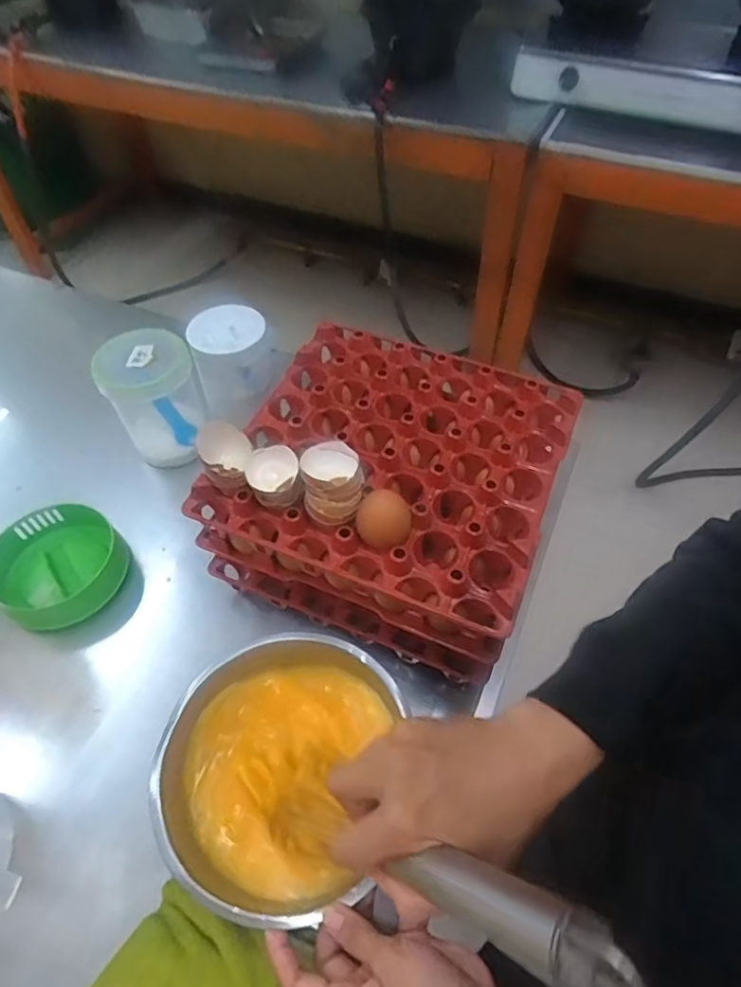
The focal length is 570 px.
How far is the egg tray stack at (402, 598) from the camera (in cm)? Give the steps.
Edge pixels: (196, 478), (526, 588)
Actual size ~ 34.5 cm
Size in the image = sqrt((526 - 196)**2 + (588 - 478)**2) = 348 px
Distance = focal length * actual size / size in the image = 570 * 34.5 / 348 = 56.5 cm
